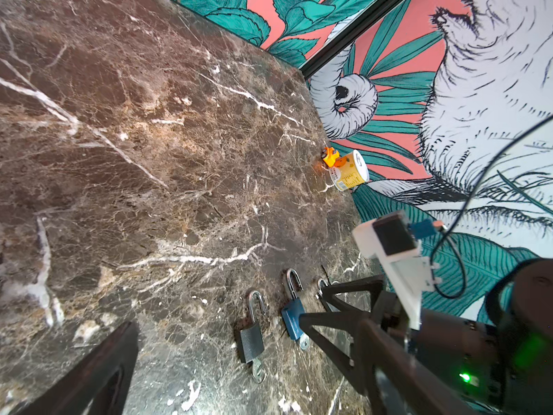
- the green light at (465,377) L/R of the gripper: Right.
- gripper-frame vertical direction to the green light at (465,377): Down.
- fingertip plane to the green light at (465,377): 1.5 in.
